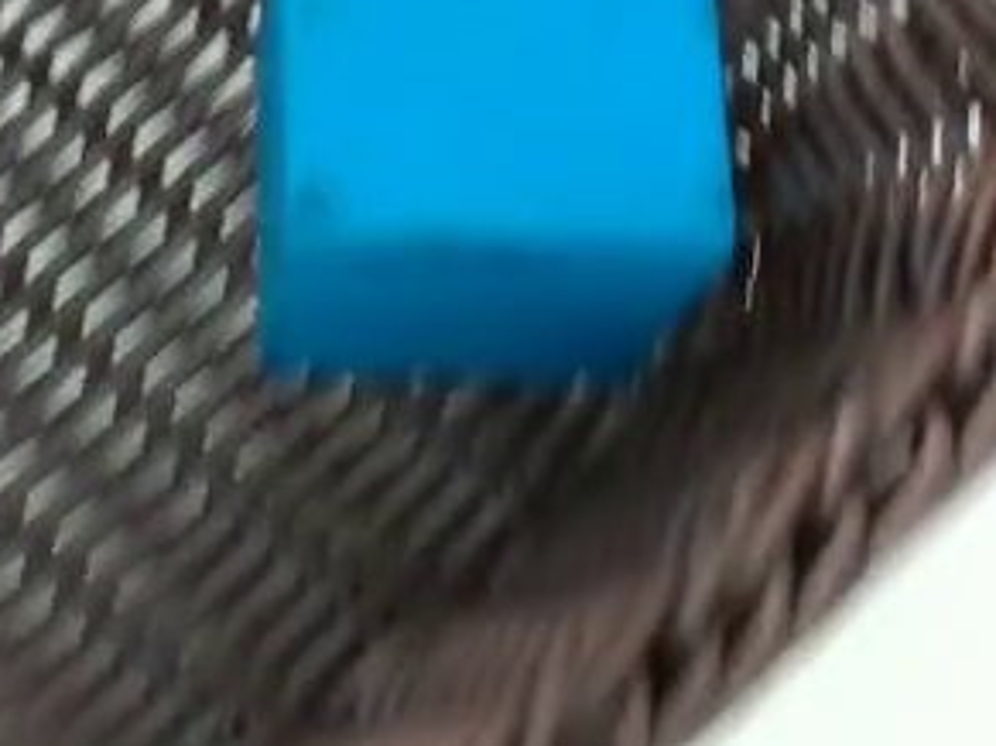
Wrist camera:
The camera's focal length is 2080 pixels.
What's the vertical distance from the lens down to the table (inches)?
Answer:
15.3
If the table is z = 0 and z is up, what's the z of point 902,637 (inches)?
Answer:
0.0
